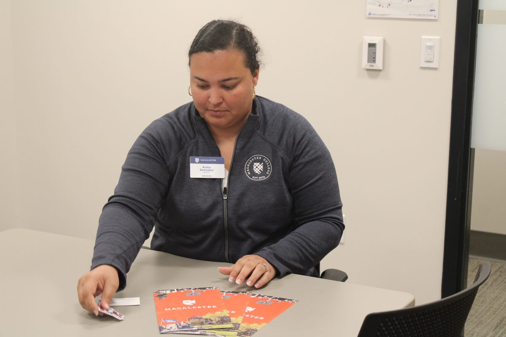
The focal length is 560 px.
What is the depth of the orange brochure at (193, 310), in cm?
132.2
